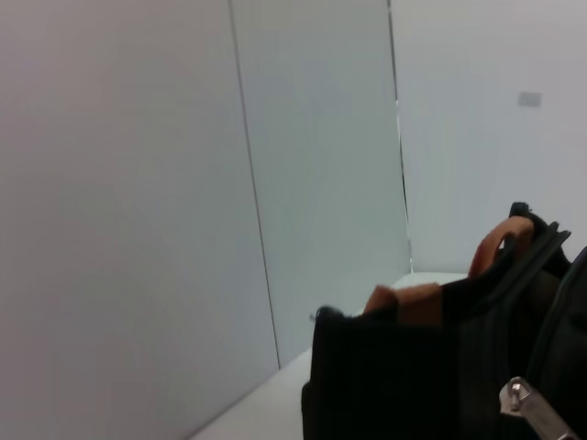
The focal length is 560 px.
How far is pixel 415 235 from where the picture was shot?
97.1 centimetres

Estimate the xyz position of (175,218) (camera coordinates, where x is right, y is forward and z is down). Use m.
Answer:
(-0.111, 0.555, -0.004)

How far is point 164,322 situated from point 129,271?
0.068m

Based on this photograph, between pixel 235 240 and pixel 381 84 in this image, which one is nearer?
pixel 235 240

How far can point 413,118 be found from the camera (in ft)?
3.033

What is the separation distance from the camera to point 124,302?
20.07 inches

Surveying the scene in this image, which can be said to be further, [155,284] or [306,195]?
[306,195]

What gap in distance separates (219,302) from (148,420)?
0.453 feet

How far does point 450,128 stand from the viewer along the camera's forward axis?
0.901 m

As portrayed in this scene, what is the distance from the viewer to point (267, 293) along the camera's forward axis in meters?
0.677

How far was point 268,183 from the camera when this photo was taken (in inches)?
26.57

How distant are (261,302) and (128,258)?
0.201 meters

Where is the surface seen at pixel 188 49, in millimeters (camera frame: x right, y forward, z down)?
(-99, 561, -173)

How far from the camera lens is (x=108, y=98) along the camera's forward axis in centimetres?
49.0

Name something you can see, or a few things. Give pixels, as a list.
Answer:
- bag [404,367]

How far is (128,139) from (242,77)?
176mm

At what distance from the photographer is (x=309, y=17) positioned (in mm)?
725

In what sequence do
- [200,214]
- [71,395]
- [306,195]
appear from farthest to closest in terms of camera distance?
1. [306,195]
2. [200,214]
3. [71,395]
